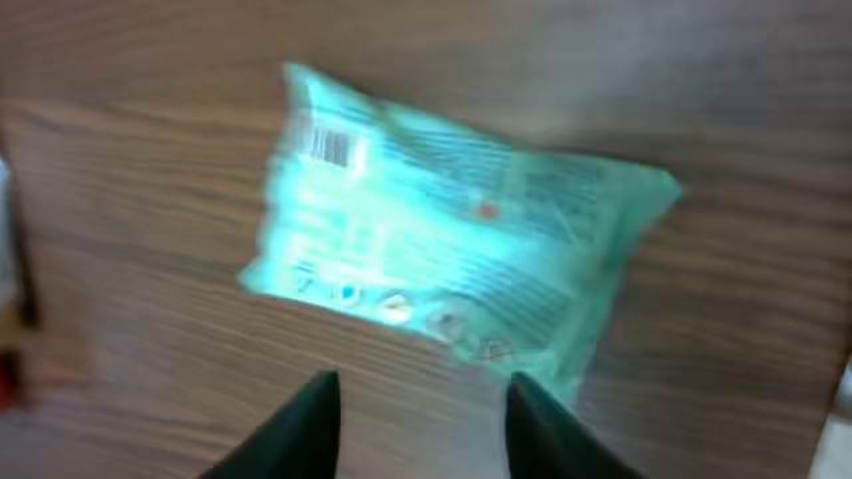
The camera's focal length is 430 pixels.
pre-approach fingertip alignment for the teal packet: right: 0.8 centimeters / up: 0.6 centimeters
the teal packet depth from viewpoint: 15.5 centimeters
